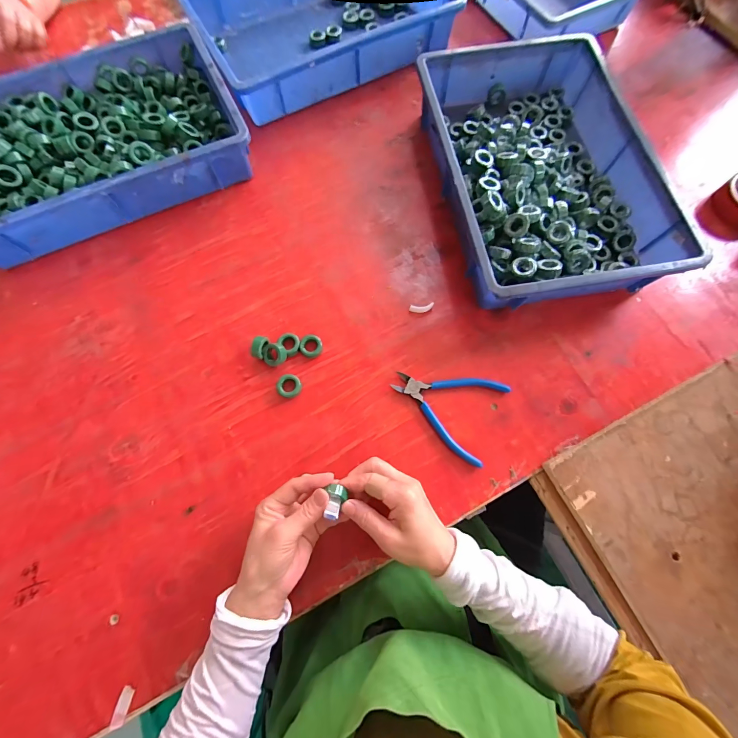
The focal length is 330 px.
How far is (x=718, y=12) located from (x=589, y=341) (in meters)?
0.77

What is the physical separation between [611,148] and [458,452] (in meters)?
0.53

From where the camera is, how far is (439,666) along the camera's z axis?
29.8 cm

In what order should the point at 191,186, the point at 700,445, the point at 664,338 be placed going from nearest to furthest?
the point at 700,445
the point at 664,338
the point at 191,186

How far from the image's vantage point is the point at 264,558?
308mm

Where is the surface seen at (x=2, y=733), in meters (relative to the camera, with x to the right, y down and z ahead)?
(-0.376, 0.373, 0.337)

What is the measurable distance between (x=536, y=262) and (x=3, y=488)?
73.2 centimetres

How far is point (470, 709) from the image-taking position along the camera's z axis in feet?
0.85

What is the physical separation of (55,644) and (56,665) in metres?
0.02

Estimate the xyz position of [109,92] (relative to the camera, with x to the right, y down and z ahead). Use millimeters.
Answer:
(-433, -462, 548)

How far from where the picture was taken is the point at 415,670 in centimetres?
27.5

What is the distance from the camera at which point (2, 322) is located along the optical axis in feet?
1.54

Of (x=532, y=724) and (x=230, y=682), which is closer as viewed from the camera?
(x=532, y=724)

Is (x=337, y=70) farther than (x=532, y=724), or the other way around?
(x=337, y=70)

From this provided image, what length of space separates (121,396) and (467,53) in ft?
2.42

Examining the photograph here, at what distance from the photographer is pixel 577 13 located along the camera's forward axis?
572 mm

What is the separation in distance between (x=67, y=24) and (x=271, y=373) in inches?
34.30

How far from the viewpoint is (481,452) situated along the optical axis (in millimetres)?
419

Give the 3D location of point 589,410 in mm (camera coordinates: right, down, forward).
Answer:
(290, 54, 432)

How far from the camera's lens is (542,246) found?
0.45 meters

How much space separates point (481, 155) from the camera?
0.49 m

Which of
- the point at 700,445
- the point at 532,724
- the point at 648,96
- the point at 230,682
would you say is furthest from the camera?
the point at 648,96

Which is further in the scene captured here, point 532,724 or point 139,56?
point 139,56
